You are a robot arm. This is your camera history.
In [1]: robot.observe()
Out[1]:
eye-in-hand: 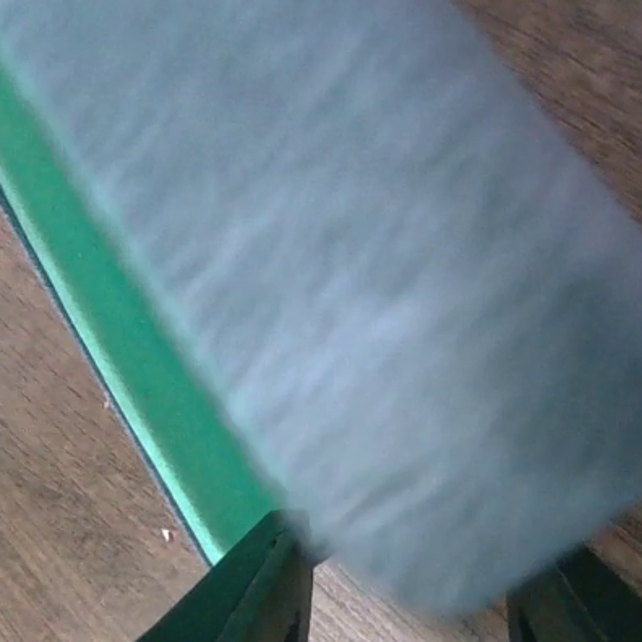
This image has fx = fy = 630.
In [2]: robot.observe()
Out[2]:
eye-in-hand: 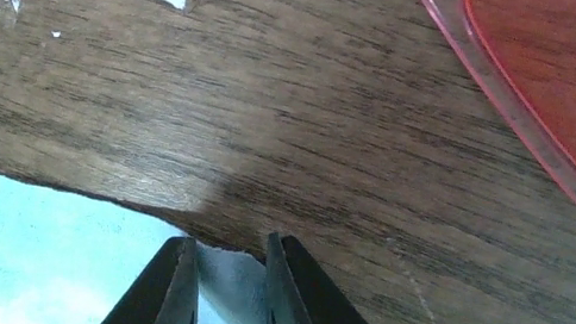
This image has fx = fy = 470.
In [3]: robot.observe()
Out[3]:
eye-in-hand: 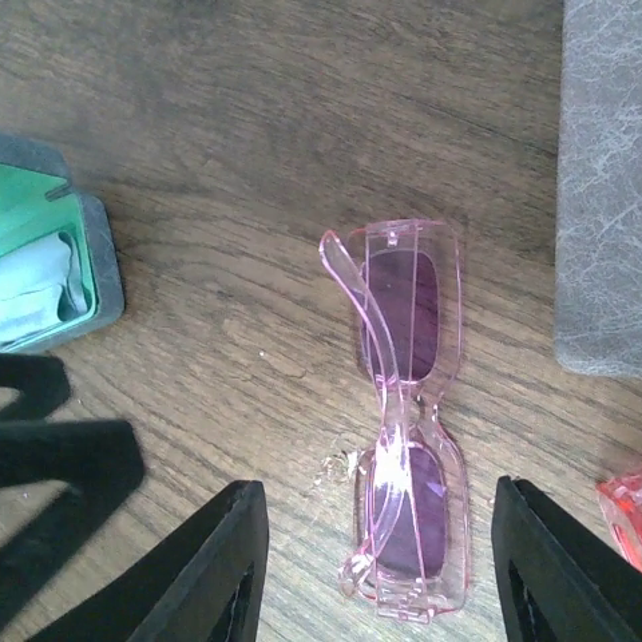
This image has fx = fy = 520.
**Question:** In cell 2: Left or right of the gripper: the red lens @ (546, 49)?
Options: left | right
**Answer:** right

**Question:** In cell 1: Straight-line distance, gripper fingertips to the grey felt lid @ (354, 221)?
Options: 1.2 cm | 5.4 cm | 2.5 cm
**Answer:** 5.4 cm

